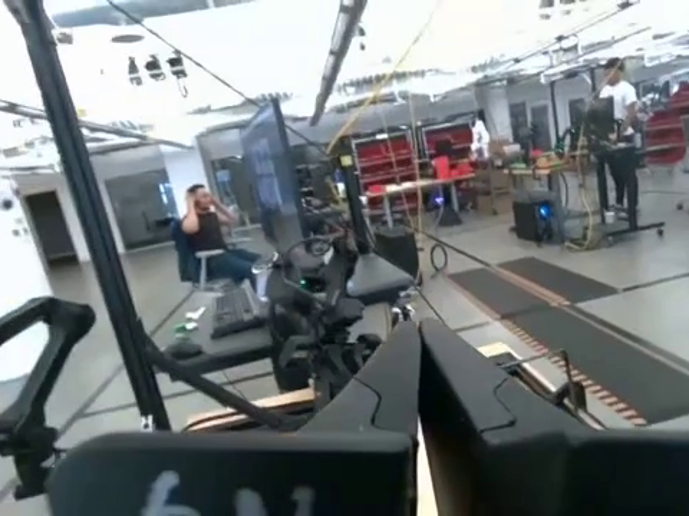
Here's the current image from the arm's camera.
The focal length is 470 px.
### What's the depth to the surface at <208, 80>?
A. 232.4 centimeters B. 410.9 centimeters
B

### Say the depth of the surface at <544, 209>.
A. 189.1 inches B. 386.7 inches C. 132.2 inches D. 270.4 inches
A

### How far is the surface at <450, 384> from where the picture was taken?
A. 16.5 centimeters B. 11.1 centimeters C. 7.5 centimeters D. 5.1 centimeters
C

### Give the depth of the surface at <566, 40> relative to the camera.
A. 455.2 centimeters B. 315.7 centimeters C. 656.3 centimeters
A

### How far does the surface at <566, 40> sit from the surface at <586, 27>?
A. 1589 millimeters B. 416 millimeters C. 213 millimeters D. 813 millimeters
C

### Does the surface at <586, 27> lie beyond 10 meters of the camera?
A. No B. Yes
A

